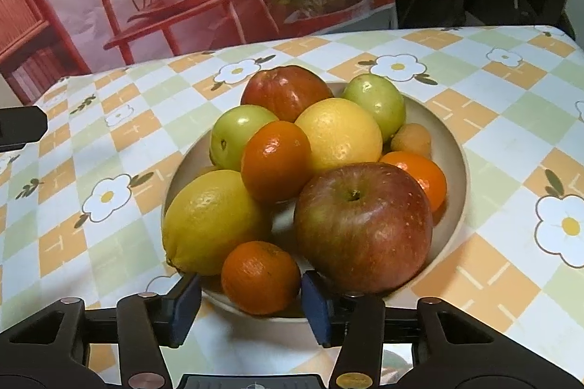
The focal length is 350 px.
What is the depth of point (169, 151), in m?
0.32
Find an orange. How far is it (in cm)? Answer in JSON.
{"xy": [261, 275], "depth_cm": 13.5}
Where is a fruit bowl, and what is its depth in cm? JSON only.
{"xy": [447, 152], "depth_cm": 19.6}
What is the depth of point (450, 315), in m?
0.08
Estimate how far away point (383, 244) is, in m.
0.13
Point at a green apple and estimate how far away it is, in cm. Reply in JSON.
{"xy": [237, 124], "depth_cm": 20.6}
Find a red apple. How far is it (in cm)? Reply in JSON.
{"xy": [363, 220], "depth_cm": 13.7}
